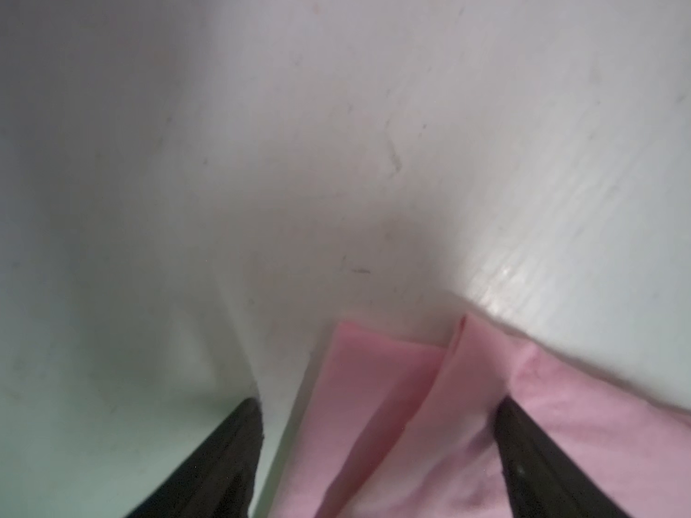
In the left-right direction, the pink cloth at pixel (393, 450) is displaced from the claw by 0.4 cm to the right.
